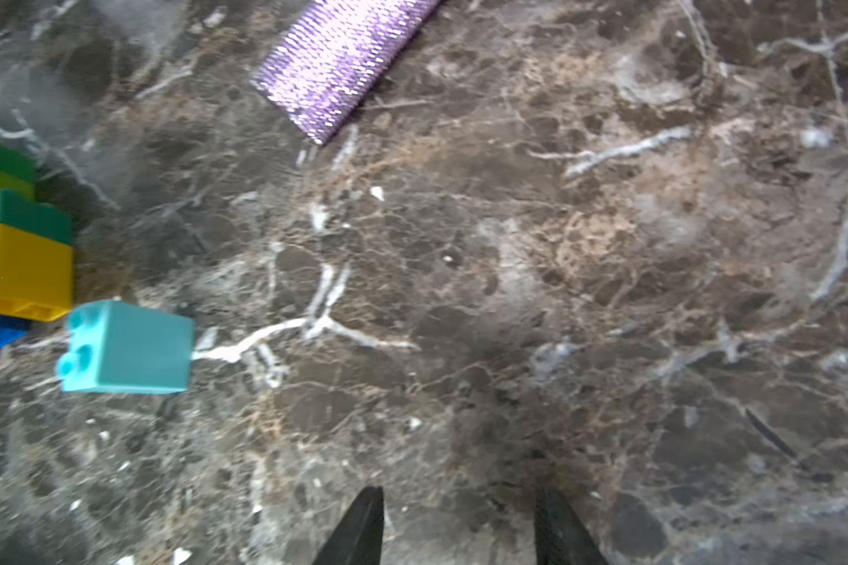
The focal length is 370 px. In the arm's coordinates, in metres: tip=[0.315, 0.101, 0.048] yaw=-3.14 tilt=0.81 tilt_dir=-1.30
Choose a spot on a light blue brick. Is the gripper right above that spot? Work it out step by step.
Light blue brick: at (130, 343)
Going straight down, the gripper lands at: (487, 478)
Error right in the picture ≈ -0.140 m
Error up in the picture ≈ 0.044 m
Picture right, in the arm's axes = (cos(yaw), sin(yaw)) = (cos(-3.14), sin(-3.14)) = (-1.000, -0.002)
Picture up, in the arm's axes = (-sin(yaw), cos(yaw)) = (0.002, -1.000)
Move = error right · picture right + error up · picture up = -0.140 · (-1.000, -0.002) + 0.044 · (0.002, -1.000) = (0.140, -0.044) m
Target = tip + move = (0.315, 0.101) + (0.140, -0.044) = (0.455, 0.057) m
Distance to move = √(0.140² + (-0.044)²) = 0.147 m
Lined up (within 0.02 m)? 0.147 ≥ 0.02, so no
